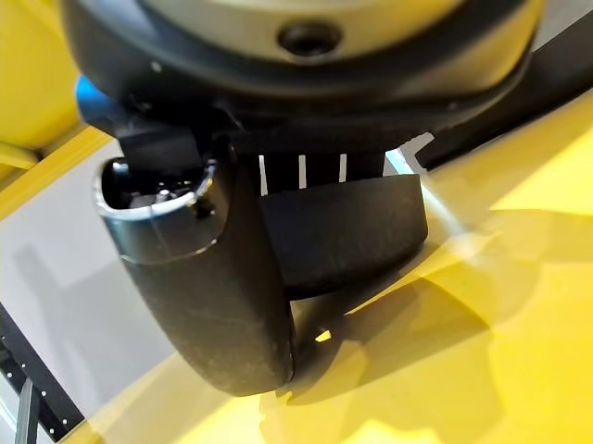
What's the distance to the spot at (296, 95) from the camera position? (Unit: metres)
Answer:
0.052 metres.
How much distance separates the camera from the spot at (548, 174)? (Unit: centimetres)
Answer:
12.1 centimetres.
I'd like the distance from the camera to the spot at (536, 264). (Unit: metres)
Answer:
0.080 metres.
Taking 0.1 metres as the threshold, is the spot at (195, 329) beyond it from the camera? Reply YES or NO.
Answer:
NO.
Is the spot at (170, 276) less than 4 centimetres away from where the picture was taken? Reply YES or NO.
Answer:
NO.
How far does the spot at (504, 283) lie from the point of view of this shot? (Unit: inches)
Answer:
3.2 inches.
